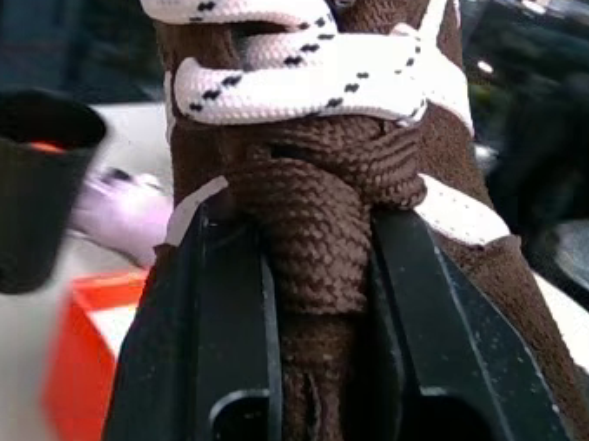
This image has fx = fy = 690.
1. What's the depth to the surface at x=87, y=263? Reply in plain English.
It's 44.6 centimetres away.
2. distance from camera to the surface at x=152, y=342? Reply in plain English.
Estimated at 6.4 centimetres.
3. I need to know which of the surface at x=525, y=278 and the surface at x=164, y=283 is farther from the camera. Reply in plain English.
The surface at x=525, y=278.
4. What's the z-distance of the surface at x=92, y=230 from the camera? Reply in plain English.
The surface at x=92, y=230 sits about 45.1 centimetres away.
